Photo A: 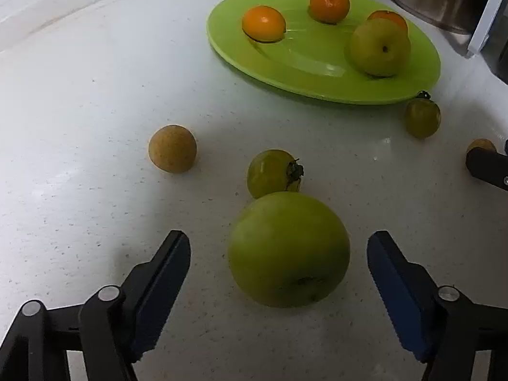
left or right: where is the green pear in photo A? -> right
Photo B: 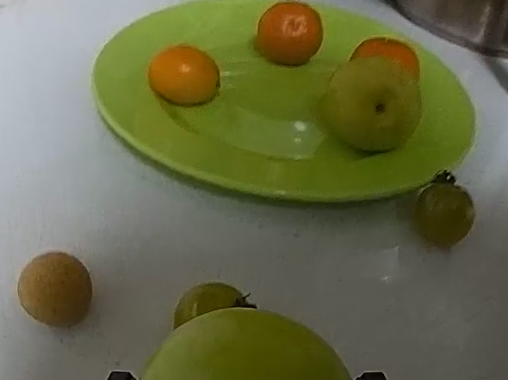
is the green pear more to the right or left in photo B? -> right
